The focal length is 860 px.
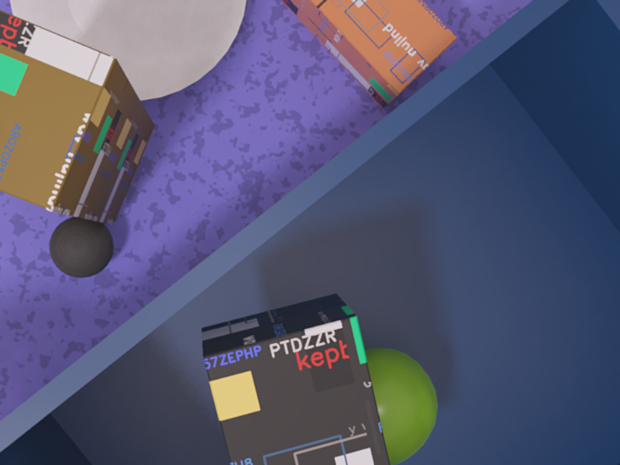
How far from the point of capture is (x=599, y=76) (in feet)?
1.579

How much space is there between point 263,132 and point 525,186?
0.184 m

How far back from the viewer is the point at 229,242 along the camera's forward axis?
0.412 meters

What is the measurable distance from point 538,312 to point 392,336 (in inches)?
4.07

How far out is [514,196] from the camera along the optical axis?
1.962ft

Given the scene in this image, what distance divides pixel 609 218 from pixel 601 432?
0.148 m

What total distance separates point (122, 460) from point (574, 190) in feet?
1.173

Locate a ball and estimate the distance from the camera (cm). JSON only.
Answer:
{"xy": [80, 247], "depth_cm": 53.3}

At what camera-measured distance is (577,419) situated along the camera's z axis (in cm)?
59.9

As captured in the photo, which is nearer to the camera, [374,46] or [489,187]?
[374,46]

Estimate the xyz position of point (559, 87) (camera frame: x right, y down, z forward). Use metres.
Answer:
(0.154, -0.089, 0.533)

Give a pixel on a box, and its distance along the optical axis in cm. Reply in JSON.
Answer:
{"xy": [67, 123], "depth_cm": 36.9}

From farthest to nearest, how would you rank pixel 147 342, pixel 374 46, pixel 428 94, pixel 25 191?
pixel 147 342 → pixel 374 46 → pixel 428 94 → pixel 25 191

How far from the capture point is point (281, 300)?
581mm

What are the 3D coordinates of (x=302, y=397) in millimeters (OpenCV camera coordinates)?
(-4, 84, 438)

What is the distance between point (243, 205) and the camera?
58.3 cm

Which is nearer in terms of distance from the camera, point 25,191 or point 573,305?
point 25,191

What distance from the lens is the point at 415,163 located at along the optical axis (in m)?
0.592

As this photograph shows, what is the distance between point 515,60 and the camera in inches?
21.98
